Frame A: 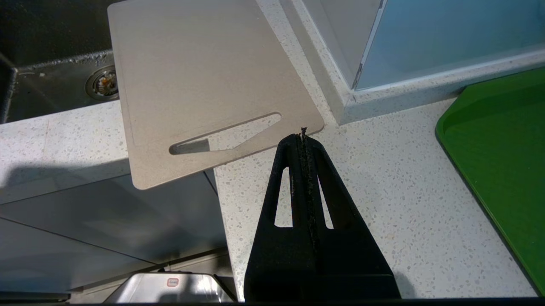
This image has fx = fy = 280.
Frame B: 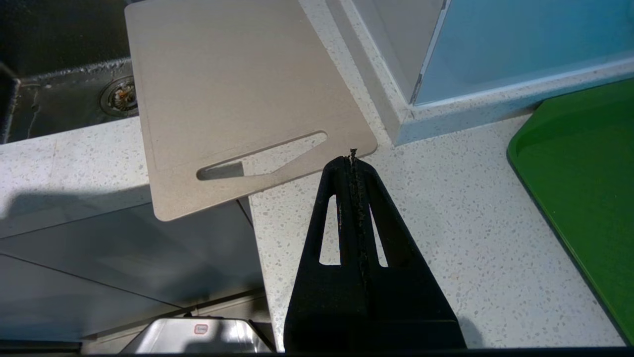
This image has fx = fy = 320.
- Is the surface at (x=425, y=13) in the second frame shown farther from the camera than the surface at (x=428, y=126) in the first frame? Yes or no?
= no
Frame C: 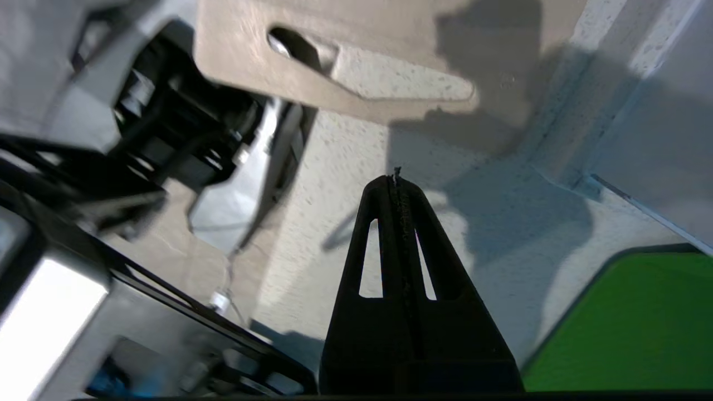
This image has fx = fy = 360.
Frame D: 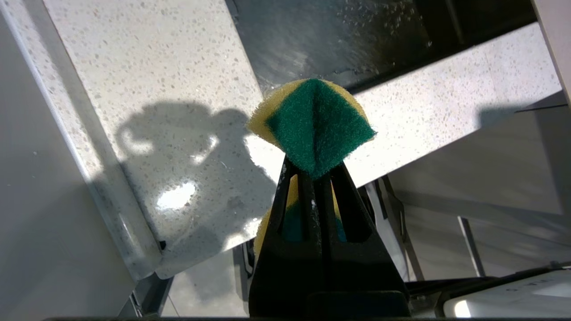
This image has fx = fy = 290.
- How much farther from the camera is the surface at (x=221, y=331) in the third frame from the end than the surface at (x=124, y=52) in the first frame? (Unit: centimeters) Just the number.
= 39.8
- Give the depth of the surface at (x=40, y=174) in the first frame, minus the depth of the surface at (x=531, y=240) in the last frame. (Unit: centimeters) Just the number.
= -34.5
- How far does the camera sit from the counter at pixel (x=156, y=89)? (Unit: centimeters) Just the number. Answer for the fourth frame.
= 28.9
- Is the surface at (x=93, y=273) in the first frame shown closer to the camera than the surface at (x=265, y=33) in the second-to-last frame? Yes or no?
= no
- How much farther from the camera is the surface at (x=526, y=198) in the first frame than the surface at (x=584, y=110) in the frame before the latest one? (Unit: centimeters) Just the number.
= 7.6
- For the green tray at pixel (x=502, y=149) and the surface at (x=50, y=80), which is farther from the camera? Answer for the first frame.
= surface at (x=50, y=80)
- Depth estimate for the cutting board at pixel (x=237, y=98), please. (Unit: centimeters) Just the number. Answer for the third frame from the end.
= 38.7
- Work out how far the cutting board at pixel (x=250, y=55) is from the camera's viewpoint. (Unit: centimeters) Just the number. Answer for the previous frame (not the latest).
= 25.1
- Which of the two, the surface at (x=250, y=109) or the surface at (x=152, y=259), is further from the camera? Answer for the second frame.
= surface at (x=152, y=259)
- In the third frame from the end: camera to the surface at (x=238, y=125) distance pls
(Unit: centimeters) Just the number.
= 37.0
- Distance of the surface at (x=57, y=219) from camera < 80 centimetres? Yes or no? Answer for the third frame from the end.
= yes
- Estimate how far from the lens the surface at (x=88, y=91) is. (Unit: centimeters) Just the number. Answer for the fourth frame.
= 27.2
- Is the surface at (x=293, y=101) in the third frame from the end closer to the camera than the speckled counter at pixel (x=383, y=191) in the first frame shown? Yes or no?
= no
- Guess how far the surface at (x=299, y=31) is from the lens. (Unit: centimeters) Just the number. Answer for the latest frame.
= 55.5
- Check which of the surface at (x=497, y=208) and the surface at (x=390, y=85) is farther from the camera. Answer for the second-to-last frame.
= surface at (x=497, y=208)
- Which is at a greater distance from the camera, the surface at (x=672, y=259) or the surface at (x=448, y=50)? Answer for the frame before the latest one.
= surface at (x=672, y=259)
